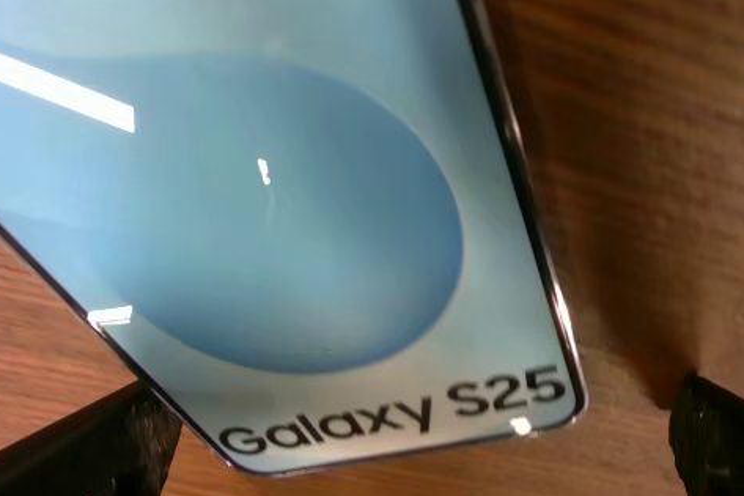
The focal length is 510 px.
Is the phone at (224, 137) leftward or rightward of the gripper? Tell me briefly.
Left, that's it.
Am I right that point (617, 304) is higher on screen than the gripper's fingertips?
Yes.
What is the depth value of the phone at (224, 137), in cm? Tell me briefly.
6.4 cm or so.
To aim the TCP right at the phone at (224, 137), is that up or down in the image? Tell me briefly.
Looks like up.
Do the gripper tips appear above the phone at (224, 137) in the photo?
No.
